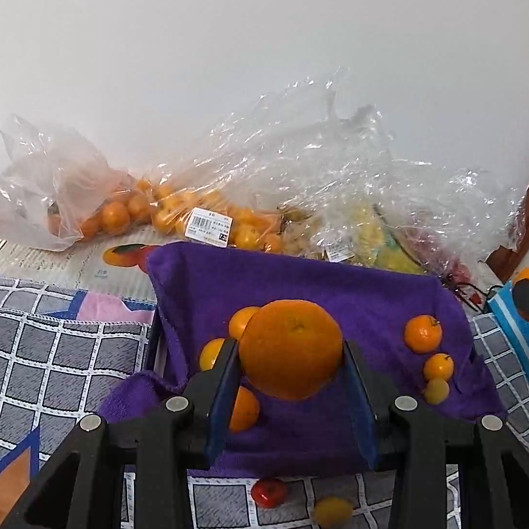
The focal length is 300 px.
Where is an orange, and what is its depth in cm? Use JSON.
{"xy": [291, 345], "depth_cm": 10.3}
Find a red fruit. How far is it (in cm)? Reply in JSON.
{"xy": [270, 493], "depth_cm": 15.2}
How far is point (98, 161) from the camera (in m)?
0.251
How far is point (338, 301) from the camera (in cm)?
33.0
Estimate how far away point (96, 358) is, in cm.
19.8
